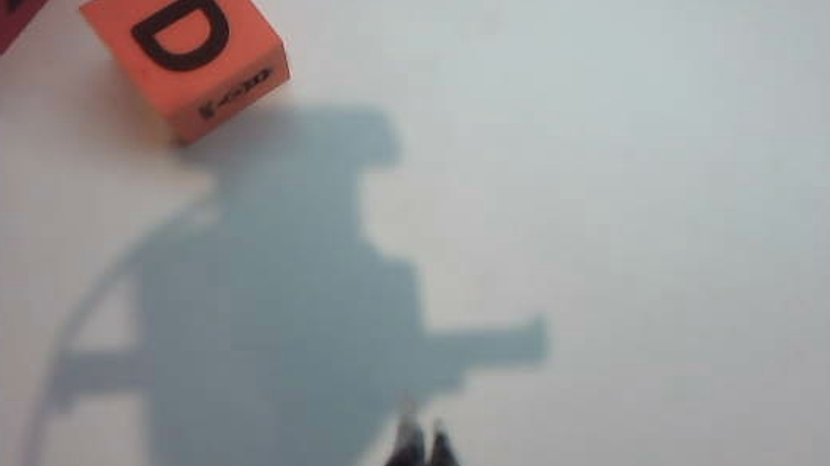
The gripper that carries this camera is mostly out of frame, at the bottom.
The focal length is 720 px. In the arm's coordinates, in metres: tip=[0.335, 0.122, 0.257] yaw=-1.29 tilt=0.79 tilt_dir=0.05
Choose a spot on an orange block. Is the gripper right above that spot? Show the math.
Orange block: at (179, 24)
Going straight down, the gripper lands at: (356, 361)
Gap right in the picture ≈ -0.075 m
Gap up in the picture ≈ 0.123 m
Picture right, in the arm's axes = (cos(yaw), sin(yaw)) = (cos(-1.29), sin(-1.29)) = (0.277, -0.961)
Picture up, in the arm's axes = (-sin(yaw), cos(yaw)) = (0.961, 0.277)
Move = gap right · picture right + gap up · picture up = -0.075 · (0.277, -0.961) + 0.123 · (0.961, 0.277) = (0.097, 0.106) m
New position = tip + move = (0.335, 0.122) + (0.097, 0.106) = (0.432, 0.228) m
Length of the move = √(0.097² + 0.106²) = 0.144 m
Lined up (within 0.02 m)? 0.144 ≥ 0.02, so no
